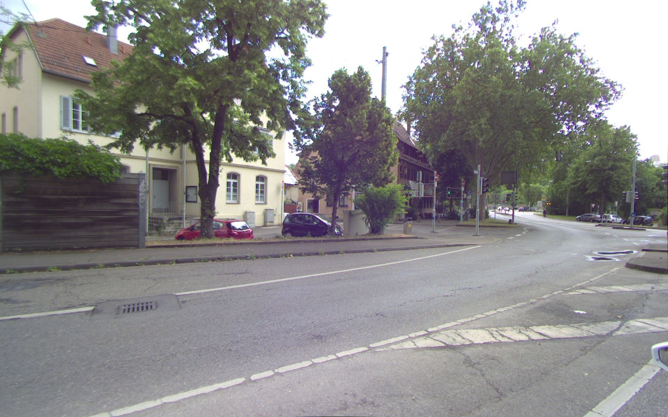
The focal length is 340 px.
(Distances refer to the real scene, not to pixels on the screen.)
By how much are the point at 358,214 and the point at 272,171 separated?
13046 millimetres

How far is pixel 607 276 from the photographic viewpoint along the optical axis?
789 centimetres

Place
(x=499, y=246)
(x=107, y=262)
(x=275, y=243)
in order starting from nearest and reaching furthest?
(x=107, y=262)
(x=275, y=243)
(x=499, y=246)

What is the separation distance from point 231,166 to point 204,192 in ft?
41.7

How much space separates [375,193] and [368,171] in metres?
2.09

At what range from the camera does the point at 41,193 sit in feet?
28.4

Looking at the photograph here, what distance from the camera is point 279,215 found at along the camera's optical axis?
2901 centimetres

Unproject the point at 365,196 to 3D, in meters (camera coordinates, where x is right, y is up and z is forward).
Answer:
(1.33, 0.64, 15.78)

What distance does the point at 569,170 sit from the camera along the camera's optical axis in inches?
2847

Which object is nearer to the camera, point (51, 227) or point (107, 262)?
point (107, 262)

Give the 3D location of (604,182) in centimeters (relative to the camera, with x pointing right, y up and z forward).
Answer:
(5080, 519, 6498)

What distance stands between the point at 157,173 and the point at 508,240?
24337mm

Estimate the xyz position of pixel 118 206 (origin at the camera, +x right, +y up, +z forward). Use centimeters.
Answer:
(-606, 11, 950)

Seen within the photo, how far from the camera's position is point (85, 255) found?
26.9ft

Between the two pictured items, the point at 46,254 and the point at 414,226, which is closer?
the point at 46,254

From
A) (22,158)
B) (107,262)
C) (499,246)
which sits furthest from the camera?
(499,246)

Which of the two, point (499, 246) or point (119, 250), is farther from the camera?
point (499, 246)

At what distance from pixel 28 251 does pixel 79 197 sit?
1639 mm

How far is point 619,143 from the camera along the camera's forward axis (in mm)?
64260

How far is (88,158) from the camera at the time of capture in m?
8.97

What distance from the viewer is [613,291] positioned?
20.8ft

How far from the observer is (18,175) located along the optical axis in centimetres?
840

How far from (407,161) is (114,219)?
34078mm
